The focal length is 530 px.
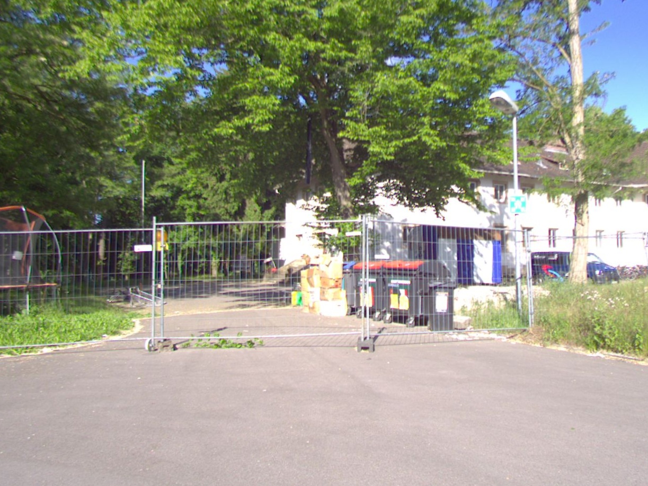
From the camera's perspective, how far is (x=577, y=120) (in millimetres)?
18788

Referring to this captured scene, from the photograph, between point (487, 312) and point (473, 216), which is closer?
point (487, 312)

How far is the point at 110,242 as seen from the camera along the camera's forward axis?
80.8m

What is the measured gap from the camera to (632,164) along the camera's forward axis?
16969 millimetres

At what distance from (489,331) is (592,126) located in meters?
14.4

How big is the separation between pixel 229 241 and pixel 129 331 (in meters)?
30.3

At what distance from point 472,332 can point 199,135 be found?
33.3 feet

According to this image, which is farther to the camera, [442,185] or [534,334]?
[442,185]

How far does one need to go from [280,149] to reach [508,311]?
976cm

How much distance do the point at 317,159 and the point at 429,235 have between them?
6.03 m

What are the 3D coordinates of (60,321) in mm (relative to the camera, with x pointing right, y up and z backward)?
(-5805, -1681, -12099)

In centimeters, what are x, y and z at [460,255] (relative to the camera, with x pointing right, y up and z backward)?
(573, -52, -2185)

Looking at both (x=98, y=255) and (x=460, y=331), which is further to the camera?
(x=98, y=255)

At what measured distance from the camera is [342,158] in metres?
16.7

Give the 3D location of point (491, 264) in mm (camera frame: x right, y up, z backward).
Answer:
(7344, -913, -22602)

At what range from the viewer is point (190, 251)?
56.0 m

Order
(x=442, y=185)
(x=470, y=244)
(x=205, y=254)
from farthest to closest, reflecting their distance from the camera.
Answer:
1. (x=205, y=254)
2. (x=470, y=244)
3. (x=442, y=185)

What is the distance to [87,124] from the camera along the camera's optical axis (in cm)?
2350

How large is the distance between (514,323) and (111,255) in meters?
76.6

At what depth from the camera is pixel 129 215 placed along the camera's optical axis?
73.3 meters

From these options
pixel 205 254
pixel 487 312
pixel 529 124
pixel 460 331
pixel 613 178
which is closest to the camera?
pixel 460 331

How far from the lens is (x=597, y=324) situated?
882 centimetres

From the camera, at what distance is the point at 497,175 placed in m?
37.1
